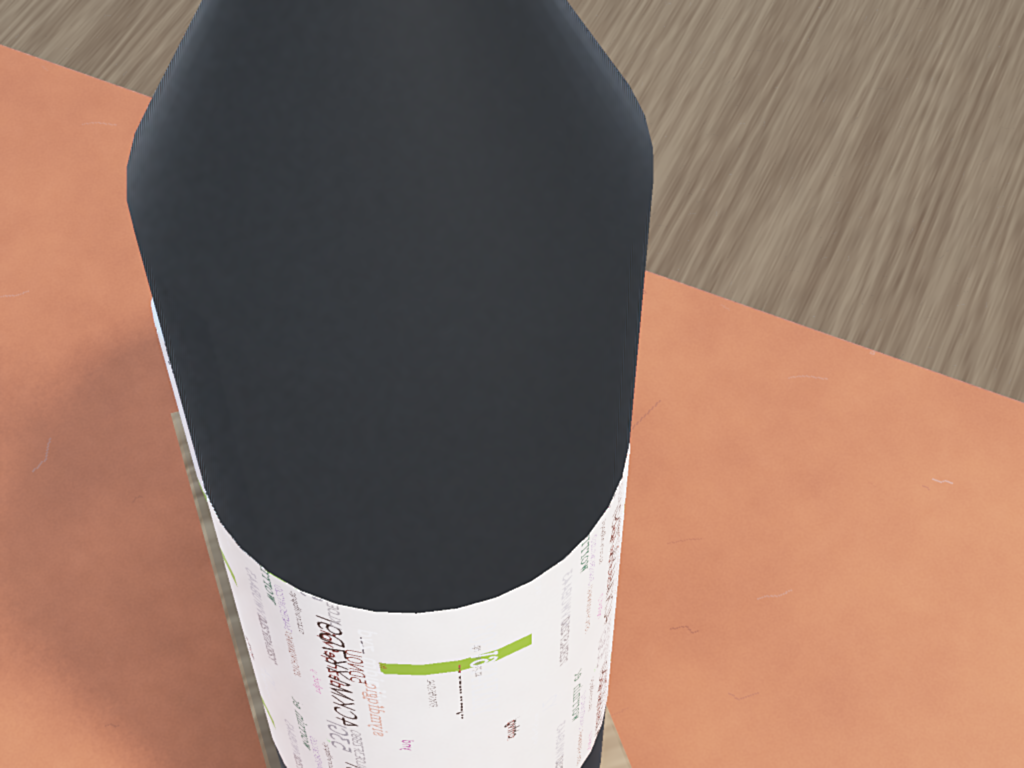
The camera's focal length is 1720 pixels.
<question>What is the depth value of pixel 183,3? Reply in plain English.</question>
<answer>Its depth is about 2108 millimeters.</answer>
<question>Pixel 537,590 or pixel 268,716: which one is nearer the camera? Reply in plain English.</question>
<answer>Pixel 537,590 is the nearer one.</answer>
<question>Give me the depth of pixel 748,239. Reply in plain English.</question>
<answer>About 1880 millimeters.</answer>
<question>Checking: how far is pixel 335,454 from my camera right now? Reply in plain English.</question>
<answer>Around 283 millimeters.</answer>
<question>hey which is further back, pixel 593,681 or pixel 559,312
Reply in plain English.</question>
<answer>It would be pixel 593,681.</answer>
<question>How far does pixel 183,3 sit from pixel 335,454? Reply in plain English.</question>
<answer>Roughly 1923 millimeters.</answer>
